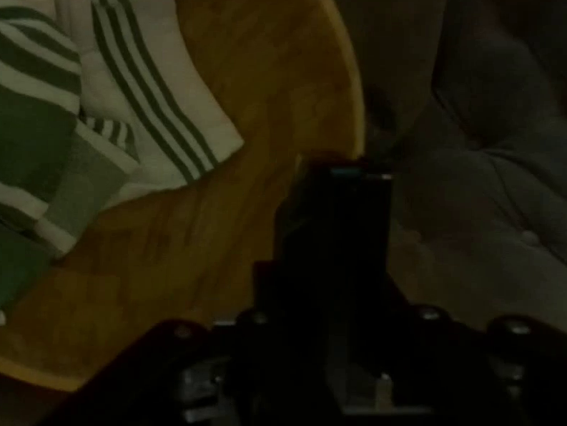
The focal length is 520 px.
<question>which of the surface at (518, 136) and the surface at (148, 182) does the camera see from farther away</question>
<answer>The surface at (518, 136)</answer>
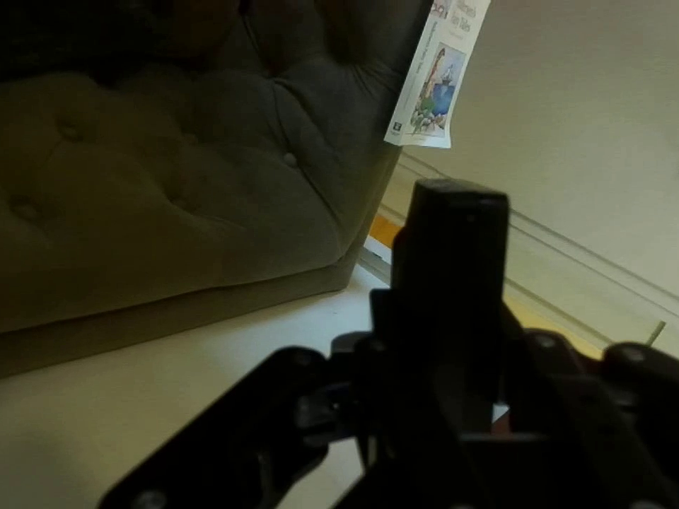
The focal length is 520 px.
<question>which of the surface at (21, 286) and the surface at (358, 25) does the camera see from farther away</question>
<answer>The surface at (358, 25)</answer>
